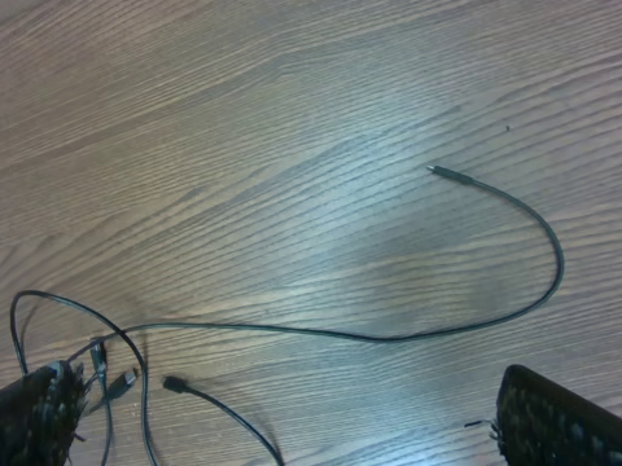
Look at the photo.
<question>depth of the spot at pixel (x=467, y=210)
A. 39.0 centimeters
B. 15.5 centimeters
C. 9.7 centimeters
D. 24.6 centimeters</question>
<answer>A. 39.0 centimeters</answer>
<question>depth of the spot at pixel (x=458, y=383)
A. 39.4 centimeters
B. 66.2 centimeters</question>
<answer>A. 39.4 centimeters</answer>
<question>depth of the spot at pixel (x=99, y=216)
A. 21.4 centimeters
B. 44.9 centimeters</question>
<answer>B. 44.9 centimeters</answer>
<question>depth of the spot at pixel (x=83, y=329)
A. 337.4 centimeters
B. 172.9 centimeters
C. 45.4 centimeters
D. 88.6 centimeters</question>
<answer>C. 45.4 centimeters</answer>
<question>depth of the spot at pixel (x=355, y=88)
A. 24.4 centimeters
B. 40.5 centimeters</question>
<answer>B. 40.5 centimeters</answer>
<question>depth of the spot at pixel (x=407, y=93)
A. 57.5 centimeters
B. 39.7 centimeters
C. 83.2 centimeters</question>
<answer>B. 39.7 centimeters</answer>
